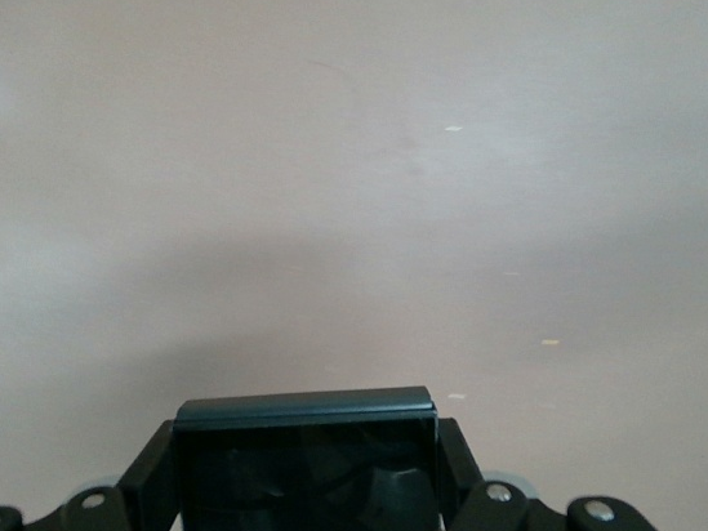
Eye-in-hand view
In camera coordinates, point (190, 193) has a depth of 366 mm.
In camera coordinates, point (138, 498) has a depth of 116 mm.
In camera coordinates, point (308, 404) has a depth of 141 mm.
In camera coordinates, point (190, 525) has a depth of 139 mm.
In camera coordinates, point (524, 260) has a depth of 383 mm.
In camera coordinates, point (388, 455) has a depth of 137 mm.
